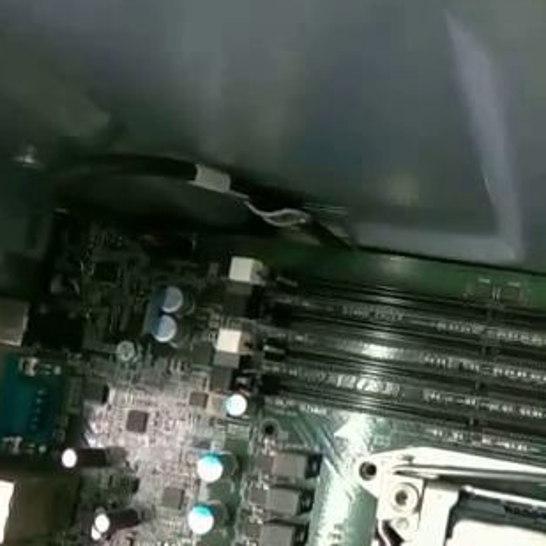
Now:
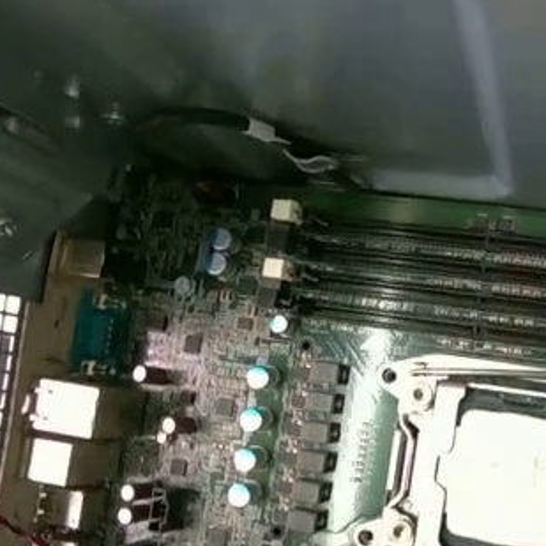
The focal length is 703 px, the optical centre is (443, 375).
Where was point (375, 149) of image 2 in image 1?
[357, 202]
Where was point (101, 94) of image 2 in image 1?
[7, 135]
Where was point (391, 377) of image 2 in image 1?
[370, 472]
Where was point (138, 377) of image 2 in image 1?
[68, 462]
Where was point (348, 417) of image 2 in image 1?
[318, 518]
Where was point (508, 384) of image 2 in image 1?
[510, 489]
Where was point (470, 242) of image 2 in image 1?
[469, 315]
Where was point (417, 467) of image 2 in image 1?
out of view
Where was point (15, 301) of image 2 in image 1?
out of view
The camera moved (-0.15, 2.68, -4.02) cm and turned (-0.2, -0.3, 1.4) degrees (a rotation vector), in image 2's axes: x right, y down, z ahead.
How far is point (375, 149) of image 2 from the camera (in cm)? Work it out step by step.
Same point in image 1: (357, 202)
Lens distortion: small
Corrected for the turn = (357, 202) rotated by (0.2, 0.3, -1.4) degrees = (356, 202)
Disparity in y = 202 − 149 = 53 px
Pixels from centre = 202 − 375 = -173 px
Depth = (focal length × move down − pixels from centre × move ahead) ÷ disparity = (703 × 2.68 − (-173) × (-4.02)) ÷ 53 = (1884.04 − 695.46) ÷ 53 = 1188.58 ÷ 53 = 22.4 cm
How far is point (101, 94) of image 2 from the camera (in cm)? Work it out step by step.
Same point in image 1: (7, 135)
Lens distortion: too large to triangulate
Depth ≈ 19.3 cm
